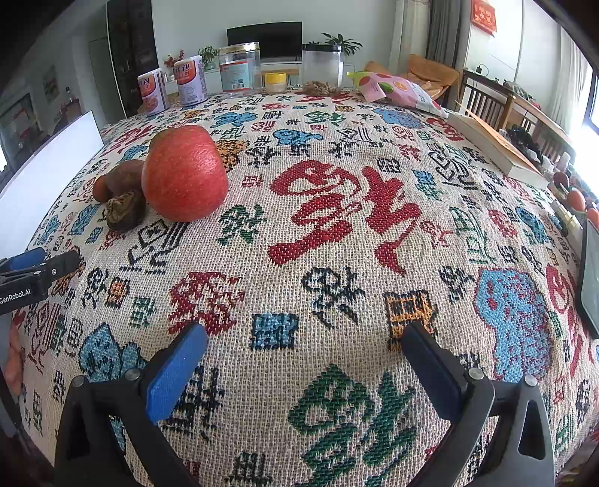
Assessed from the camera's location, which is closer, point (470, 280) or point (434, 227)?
point (470, 280)

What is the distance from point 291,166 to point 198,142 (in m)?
0.101

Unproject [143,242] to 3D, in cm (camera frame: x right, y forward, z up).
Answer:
(-12.5, 14.9, 1.2)

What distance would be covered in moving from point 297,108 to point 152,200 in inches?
11.70

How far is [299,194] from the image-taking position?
0.177 meters

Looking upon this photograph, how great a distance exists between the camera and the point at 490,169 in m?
0.233

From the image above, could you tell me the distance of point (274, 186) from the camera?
18.5 cm

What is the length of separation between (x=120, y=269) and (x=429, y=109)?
0.550 metres

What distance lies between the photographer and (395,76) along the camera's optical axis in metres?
0.352

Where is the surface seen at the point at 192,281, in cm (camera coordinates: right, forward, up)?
(-6.7, 12.9, -1.5)

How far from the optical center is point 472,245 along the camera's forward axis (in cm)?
14.5

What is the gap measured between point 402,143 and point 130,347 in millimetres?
333

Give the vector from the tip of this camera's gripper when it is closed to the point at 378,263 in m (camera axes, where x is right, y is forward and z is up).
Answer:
(0.046, 0.009, 0.033)

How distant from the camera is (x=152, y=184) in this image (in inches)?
4.58

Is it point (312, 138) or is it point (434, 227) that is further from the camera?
point (312, 138)

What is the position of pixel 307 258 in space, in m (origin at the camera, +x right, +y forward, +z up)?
(0.003, 0.140, 0.000)

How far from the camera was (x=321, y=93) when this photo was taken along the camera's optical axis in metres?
0.376

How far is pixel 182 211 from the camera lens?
0.135 m

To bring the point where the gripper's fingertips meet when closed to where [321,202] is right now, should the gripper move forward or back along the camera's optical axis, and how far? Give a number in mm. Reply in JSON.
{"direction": "forward", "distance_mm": 43}

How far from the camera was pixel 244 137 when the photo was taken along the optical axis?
0.248m

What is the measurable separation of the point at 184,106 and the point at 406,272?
55.0 cm

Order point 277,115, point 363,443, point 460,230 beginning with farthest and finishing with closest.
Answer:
point 277,115 > point 460,230 > point 363,443

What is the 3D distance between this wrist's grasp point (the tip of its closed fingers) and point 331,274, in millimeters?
31

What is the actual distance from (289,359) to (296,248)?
2.69 inches

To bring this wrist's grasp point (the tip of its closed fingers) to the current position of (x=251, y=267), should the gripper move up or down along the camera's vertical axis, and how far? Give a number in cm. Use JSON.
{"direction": "up", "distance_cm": 3.1}

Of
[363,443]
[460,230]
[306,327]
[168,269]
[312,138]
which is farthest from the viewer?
[312,138]

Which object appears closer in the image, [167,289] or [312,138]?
[167,289]
